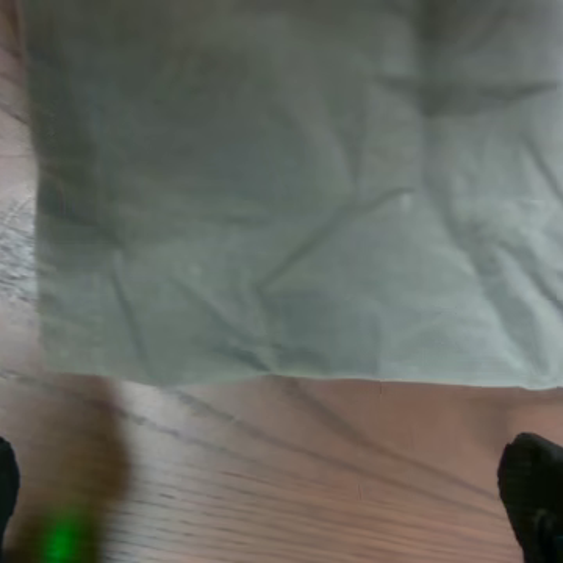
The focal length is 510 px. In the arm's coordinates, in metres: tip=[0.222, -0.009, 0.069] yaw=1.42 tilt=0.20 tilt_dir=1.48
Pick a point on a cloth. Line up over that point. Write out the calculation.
Cloth: pixel (410, 190)
Where the gripper would land: (208, 277)
Gap right in the image ≈ 0.068 m
Gap up in the image ≈ 0.027 m
Image right, in the arm's axes = (cos(yaw), sin(yaw)) = (cos(1.42), sin(1.42)) = (0.150, 0.989)
Image up, in the arm's axes = (-sin(yaw), cos(yaw)) = (-0.989, 0.150)
Move = gap right × image right + gap up × image up = 0.068 × (0.150, 0.989) + 0.027 × (-0.989, 0.150) = (-0.017, 0.071) m
Target = tip + move = (0.222, -0.009) + (-0.017, 0.071) = (0.205, 0.062) m
Length of the move = √((-0.017)² + 0.071²) = 0.073 m
Lined up before the move (within 0.02 m)? 0.073 ≥ 0.02, so no
